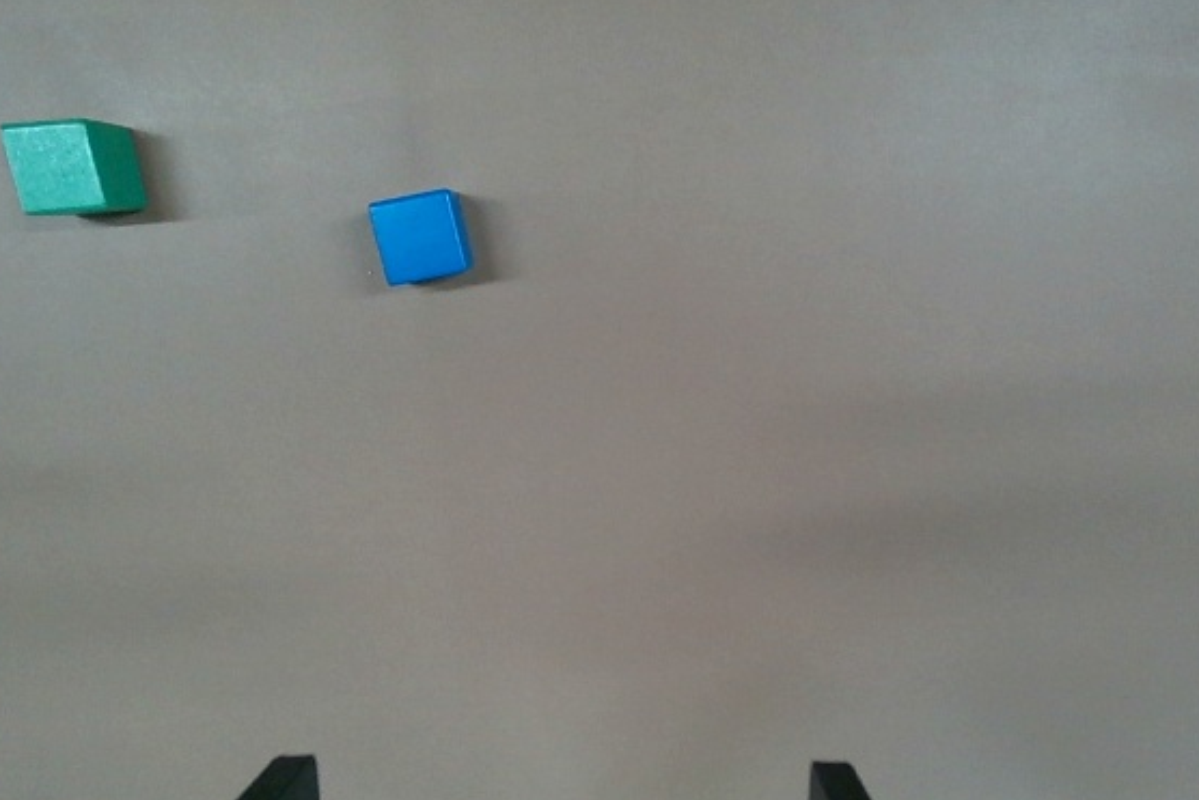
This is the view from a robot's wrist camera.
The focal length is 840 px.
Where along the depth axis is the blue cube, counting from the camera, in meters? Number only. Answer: 0.505
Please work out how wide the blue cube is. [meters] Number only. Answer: 0.055
